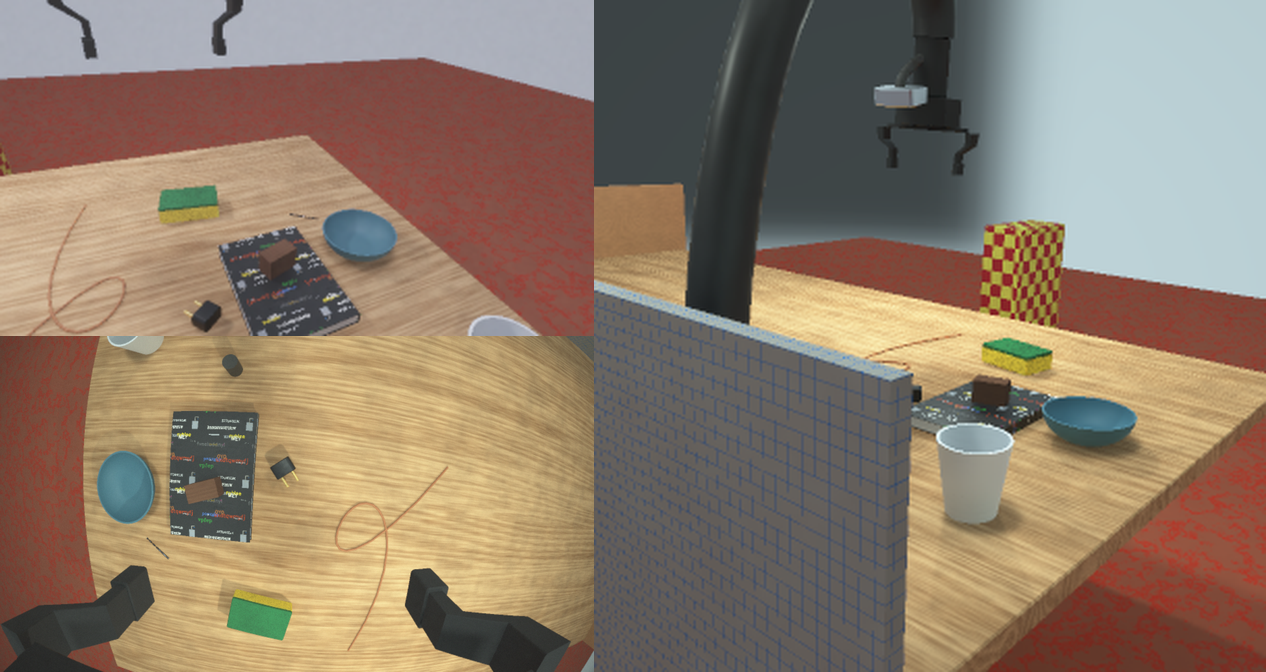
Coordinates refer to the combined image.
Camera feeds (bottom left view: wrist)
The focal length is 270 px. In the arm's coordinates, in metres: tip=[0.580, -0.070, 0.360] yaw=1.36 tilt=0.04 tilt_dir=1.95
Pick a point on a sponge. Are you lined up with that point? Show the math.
Sponge: at (259, 615)
Where the gripper would land: (287, 484)
Gap right in the image: about -0.053 m
Gap up in the image: about -0.227 m
Image right, in the arm's axes = (cos(yaw), sin(yaw)) = (cos(1.36), sin(1.36)) = (0.209, 0.978)
Image up, in the arm's axes = (-sin(yaw), cos(yaw)) = (-0.978, 0.209)
Move = gap right * image right + gap up * image up = -0.053 * (0.209, 0.978) + (-0.227) * (-0.978, 0.209) = (0.211, -0.099) m
Target = tip + move = (0.580, -0.070) + (0.211, -0.099) = (0.791, -0.169) m
Length of the move = sqrt(0.211^2 + (-0.099)^2) = 0.233 m
Lined up (within 0.02 m)? 0.233 >= 0.02, so no
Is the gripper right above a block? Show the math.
Block: at (204, 490)
Where the gripper would land: (287, 484)
Gap right in the image: about -0.123 m
Gap up in the image: about -0.002 m
Image right, in the arm's axes = (cos(yaw), sin(yaw)) = (cos(1.36), sin(1.36)) = (0.209, 0.978)
Image up, in the arm's axes = (-sin(yaw), cos(yaw)) = (-0.978, 0.209)
Move = gap right * image right + gap up * image up = -0.123 * (0.209, 0.978) + (-0.002) * (-0.978, 0.209) = (-0.024, -0.121) m
Target = tip + move = (0.580, -0.070) + (-0.024, -0.121) = (0.556, -0.191) m
Length of the move = sqrt((-0.024)^2 + (-0.121)^2) = 0.123 m
Lined up (within 0.02 m)? 0.123 >= 0.02, so no
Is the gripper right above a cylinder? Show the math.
Cylinder: at (232, 365)
Where the gripper would land: (287, 484)
Gap right in the image: about -0.078 m
Gap up in the image: about 0.184 m
Image right, in the arm's axes = (cos(yaw), sin(yaw)) = (cos(1.36), sin(1.36)) = (0.209, 0.978)
Image up, in the arm's axes = (-sin(yaw), cos(yaw)) = (-0.978, 0.209)
Move = gap right * image right + gap up * image up = -0.078 * (0.209, 0.978) + 0.184 * (-0.978, 0.209) = (-0.196, -0.038) m
Target = tip + move = (0.580, -0.070) + (-0.196, -0.038) = (0.384, -0.108) m
Length of the move = sqrt((-0.196)^2 + (-0.038)^2) = 0.200 m
Lined up (within 0.02 m)? 0.200 >= 0.02, so no
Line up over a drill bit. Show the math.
Drill bit: at (158, 549)
Where the gripper would land: (287, 484)
Gap right in the image: about -0.243 m
Gap up in the image: about -0.116 m
Image right, in the arm's axes = (cos(yaw), sin(yaw)) = (cos(1.36), sin(1.36)) = (0.209, 0.978)
Image up, in the arm's axes = (-sin(yaw), cos(yaw)) = (-0.978, 0.209)
Move = gap right * image right + gap up * image up = -0.243 * (0.209, 0.978) + (-0.116) * (-0.978, 0.209) = (0.063, -0.262) m
Target = tip + move = (0.580, -0.070) + (0.063, -0.262) = (0.643, -0.332) m
Length of the move = sqrt(0.063^2 + (-0.262)^2) = 0.269 m
Lined up already (within 0.02 m)? 0.269 >= 0.02, so no
